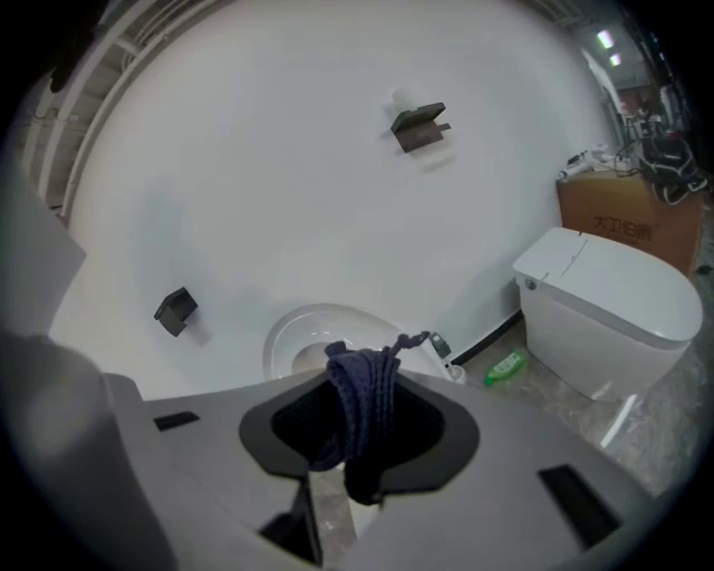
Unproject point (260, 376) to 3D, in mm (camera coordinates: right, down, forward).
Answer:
(-474, 421, 673)

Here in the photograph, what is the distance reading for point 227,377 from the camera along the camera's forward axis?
66.1 cm

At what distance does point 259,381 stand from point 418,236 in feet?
3.111

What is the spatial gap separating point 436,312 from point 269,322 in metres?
0.666

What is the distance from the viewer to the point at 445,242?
566 mm

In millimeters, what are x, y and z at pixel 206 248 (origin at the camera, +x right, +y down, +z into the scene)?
(-553, -140, 473)

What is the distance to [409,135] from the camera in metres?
0.423

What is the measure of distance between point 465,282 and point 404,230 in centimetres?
34.7

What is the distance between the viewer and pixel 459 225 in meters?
0.551

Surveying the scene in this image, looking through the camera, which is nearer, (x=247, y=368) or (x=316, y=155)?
(x=316, y=155)

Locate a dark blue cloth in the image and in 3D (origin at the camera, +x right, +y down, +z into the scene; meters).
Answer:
(364,418), at (0.002, 0.072, 0.079)

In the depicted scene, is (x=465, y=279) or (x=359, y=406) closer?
(x=359, y=406)

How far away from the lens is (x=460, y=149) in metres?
0.457

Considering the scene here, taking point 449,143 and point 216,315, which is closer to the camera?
point 449,143

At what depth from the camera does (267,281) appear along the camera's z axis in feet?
1.776

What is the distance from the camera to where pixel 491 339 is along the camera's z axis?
2.507ft

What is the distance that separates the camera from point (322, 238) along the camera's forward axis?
0.519m

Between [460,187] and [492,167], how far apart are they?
0.203 metres
